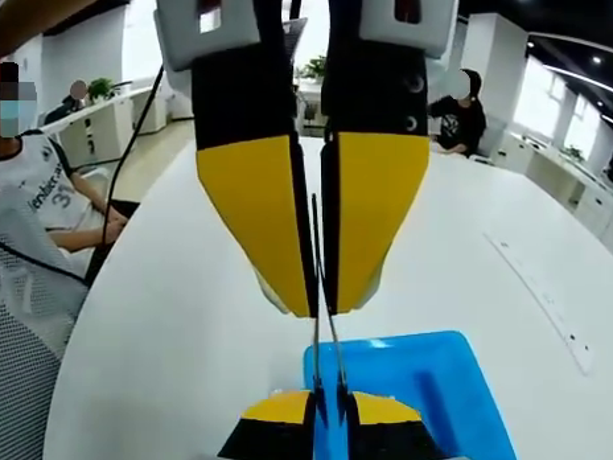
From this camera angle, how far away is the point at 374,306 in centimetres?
26.5

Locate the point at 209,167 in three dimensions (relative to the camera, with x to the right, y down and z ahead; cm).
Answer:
(-2.1, -1.4, 5.8)

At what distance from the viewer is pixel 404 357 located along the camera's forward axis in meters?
0.18

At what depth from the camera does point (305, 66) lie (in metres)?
2.86

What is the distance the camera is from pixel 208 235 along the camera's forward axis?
34.3 centimetres

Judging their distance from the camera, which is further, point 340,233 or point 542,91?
point 542,91

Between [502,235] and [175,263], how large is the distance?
515 mm

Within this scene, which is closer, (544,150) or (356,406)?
(356,406)

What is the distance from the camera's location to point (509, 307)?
0.880 feet

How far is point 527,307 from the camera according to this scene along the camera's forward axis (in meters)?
0.27

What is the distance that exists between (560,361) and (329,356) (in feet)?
0.95

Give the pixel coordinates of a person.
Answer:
(21, 169)

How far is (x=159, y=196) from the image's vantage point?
1.406ft

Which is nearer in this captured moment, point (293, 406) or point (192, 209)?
point (293, 406)

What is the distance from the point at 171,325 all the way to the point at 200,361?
50mm

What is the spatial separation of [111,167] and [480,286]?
11.343 feet

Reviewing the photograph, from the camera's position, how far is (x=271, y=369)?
200 mm

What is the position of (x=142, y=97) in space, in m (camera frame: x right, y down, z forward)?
(-2.371, -1.969, 3.176)
